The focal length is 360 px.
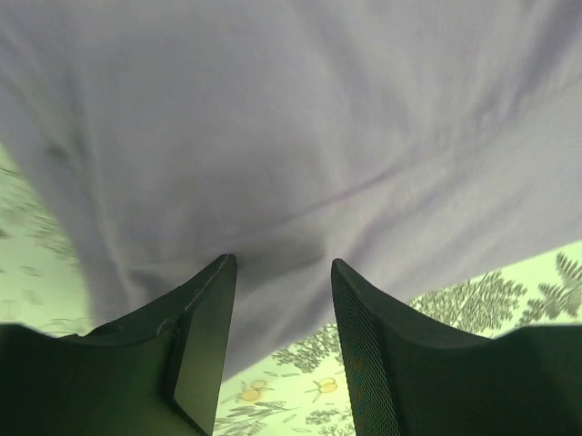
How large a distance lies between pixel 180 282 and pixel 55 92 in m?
0.088

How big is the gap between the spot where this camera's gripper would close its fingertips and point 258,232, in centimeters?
1.6

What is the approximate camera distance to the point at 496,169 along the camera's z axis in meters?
0.152

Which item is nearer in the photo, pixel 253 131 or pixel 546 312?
pixel 253 131

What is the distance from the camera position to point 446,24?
0.119m

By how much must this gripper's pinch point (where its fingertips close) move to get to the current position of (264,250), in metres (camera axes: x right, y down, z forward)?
(-0.007, -0.005, 0.008)

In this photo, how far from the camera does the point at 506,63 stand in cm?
12.8

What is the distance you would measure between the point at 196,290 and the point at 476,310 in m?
0.167

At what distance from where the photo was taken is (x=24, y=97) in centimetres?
11.4

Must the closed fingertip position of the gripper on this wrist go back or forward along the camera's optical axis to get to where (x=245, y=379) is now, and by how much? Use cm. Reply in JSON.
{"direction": "forward", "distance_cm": 5.5}

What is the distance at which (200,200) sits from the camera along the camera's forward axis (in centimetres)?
14.1

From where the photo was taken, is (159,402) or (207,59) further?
(207,59)

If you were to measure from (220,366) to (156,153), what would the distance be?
78 millimetres

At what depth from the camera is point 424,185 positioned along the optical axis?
0.151 metres

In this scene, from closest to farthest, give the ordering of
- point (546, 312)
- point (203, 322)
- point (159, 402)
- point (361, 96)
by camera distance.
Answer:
point (159, 402), point (203, 322), point (361, 96), point (546, 312)

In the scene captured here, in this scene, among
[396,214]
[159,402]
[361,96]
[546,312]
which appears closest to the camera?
[159,402]

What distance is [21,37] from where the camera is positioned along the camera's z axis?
4.15 inches

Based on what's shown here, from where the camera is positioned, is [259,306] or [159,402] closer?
[159,402]

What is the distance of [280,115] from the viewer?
0.127 meters

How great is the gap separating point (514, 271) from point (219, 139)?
16.5 centimetres

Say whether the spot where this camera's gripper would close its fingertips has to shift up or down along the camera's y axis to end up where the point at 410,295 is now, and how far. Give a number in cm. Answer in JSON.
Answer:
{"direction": "down", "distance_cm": 2.1}

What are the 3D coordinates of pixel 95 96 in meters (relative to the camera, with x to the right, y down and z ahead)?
(-0.062, -0.041, 0.116)

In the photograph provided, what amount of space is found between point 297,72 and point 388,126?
0.041 metres

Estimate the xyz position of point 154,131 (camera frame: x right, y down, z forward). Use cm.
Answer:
(-4.6, -3.2, 12.5)

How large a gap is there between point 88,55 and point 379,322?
0.378 ft

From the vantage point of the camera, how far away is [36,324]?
0.164 m

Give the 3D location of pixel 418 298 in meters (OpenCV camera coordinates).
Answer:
(0.071, 0.041, 0.187)
